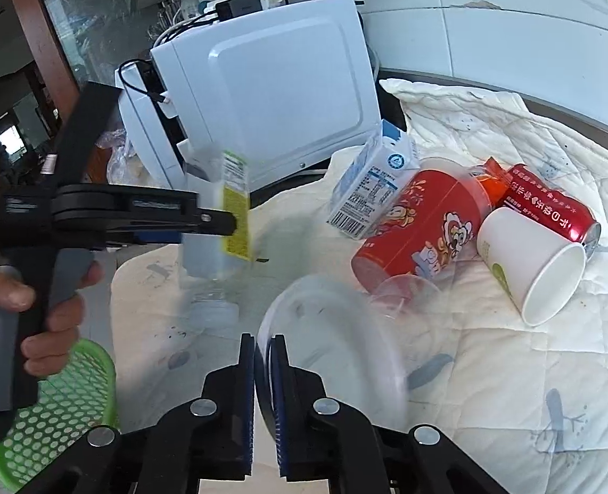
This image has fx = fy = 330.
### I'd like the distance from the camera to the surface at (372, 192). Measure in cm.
It's about 30.1 cm away.

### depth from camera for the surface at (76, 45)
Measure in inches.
I'd estimate 30.6 in.

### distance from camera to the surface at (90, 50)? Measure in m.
It's 0.822 m away.

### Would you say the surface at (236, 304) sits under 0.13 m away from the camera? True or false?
false

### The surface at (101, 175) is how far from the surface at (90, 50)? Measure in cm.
Around 48.8 cm, point to point.

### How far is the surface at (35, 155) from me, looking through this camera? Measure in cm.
365.3 cm from the camera.

